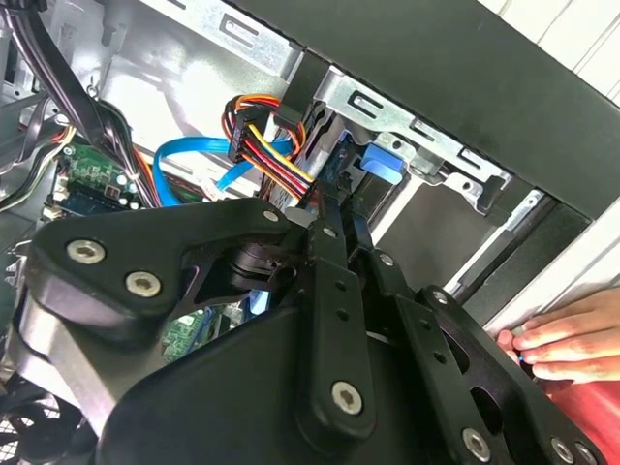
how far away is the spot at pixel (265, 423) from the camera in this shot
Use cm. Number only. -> 6.2
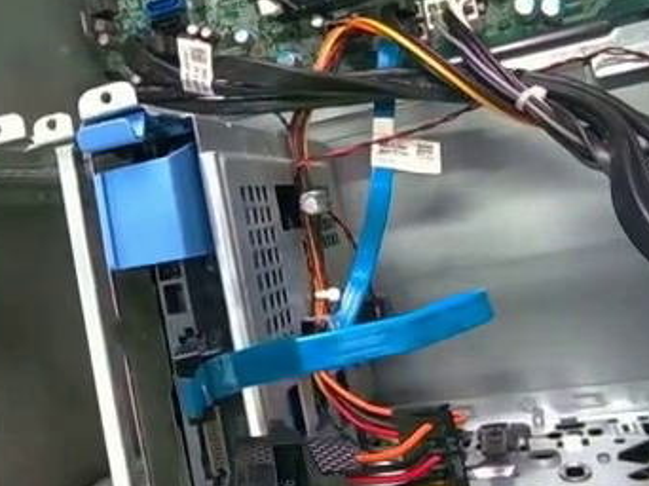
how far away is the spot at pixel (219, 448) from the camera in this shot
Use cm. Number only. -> 19.8
